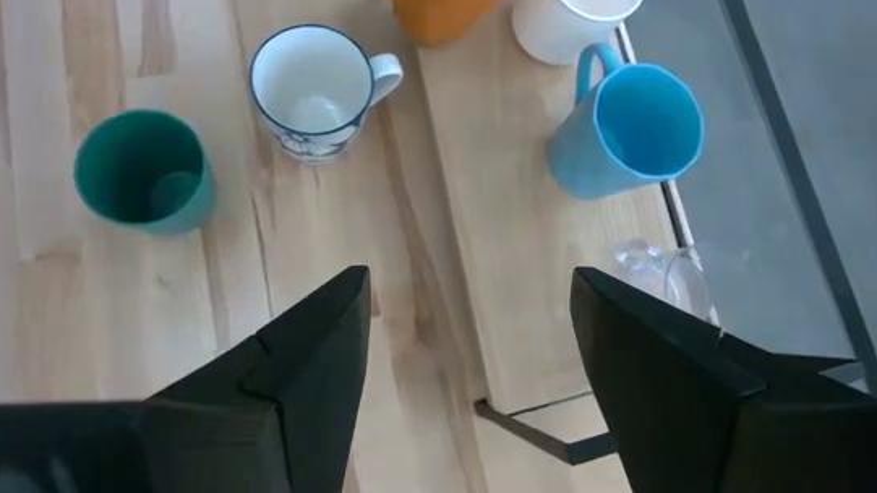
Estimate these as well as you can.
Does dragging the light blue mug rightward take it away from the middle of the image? yes
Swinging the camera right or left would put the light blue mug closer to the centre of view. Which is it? right
